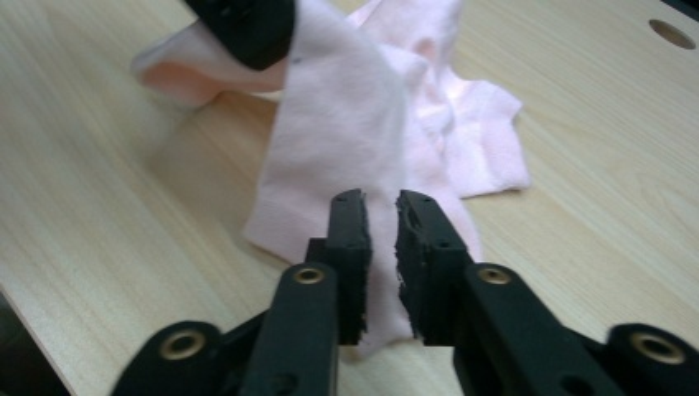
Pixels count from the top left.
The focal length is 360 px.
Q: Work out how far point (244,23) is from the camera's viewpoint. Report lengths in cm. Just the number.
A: 9.2
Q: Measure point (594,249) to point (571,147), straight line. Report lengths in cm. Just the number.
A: 6.9
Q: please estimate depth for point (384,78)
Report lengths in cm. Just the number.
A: 9.8
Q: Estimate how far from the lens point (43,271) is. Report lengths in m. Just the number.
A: 0.109
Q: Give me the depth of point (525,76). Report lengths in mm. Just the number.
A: 241
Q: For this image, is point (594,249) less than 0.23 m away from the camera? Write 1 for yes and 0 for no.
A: 1
